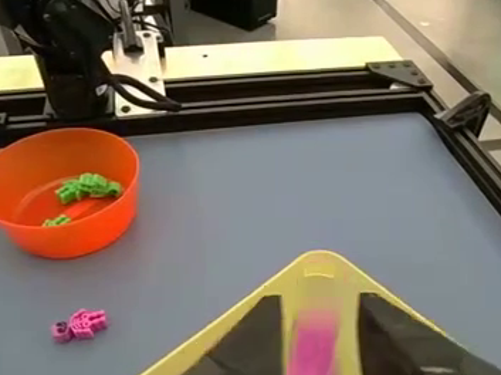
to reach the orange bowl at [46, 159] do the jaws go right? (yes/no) no
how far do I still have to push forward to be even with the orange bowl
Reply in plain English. 0.294 m more.
